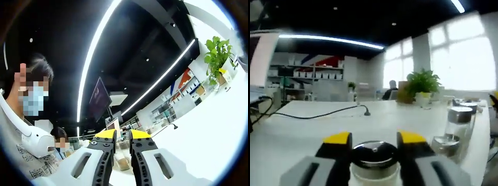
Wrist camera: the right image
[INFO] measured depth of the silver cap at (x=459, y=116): 15.2 cm
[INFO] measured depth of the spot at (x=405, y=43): 344.5 cm
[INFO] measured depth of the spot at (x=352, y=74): 538.8 cm
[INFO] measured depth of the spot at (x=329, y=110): 68.0 cm
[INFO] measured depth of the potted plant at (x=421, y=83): 100.8 cm
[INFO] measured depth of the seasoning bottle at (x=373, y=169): 8.0 cm
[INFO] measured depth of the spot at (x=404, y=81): 118.2 cm
